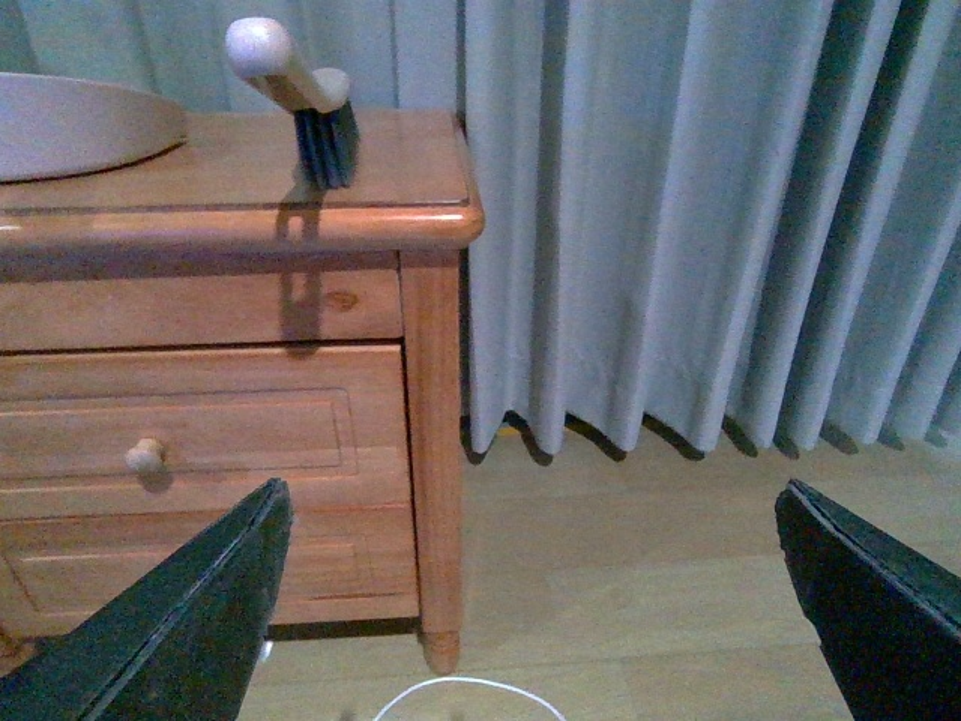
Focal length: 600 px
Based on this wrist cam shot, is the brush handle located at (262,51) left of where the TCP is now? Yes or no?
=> Yes
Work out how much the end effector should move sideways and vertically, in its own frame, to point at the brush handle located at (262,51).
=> Move 11.7 centimetres to the left and 5.8 centimetres up.
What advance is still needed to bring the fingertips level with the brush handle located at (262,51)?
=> About 25.6 centimetres, forward only.
